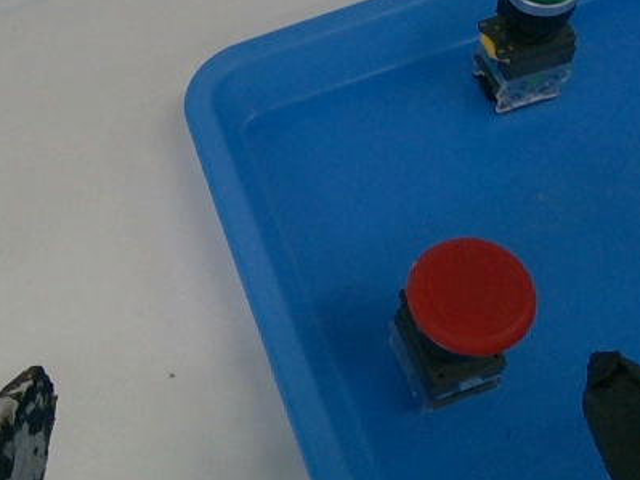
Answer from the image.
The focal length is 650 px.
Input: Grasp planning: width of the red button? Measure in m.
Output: 0.038
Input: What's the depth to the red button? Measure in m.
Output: 0.197
